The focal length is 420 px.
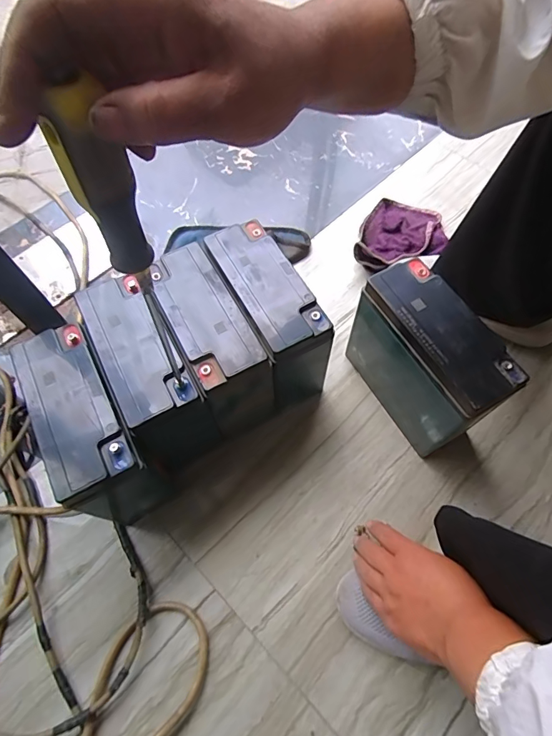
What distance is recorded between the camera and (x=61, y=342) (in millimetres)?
423

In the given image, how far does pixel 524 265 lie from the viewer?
1.535 ft

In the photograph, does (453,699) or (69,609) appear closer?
(453,699)

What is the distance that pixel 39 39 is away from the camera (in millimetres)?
156

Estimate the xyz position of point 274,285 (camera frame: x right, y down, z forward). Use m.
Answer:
(-0.002, -0.089, 0.450)

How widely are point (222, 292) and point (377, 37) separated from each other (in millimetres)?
266

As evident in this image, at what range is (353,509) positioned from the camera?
506mm

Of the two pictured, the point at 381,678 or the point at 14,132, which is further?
the point at 381,678

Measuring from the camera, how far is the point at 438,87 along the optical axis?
257 mm

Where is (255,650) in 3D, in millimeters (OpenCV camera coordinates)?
(-22, 305, 449)

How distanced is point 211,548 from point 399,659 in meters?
0.233

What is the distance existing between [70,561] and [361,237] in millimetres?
619

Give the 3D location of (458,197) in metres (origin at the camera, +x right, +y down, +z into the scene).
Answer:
(0.325, -0.303, 0.740)

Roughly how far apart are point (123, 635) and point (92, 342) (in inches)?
12.54

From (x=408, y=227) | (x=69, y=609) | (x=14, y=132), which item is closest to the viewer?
(x=14, y=132)

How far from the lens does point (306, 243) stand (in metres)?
0.683

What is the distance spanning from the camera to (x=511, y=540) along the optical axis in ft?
1.038

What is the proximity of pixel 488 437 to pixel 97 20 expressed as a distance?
1.848ft

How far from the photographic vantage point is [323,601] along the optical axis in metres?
0.465

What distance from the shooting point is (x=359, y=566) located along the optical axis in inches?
17.18

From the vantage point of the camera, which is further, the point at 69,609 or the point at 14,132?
the point at 69,609

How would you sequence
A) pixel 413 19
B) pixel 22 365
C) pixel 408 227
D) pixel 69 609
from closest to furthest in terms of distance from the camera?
1. pixel 413 19
2. pixel 22 365
3. pixel 69 609
4. pixel 408 227

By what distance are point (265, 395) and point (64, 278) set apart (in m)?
0.422
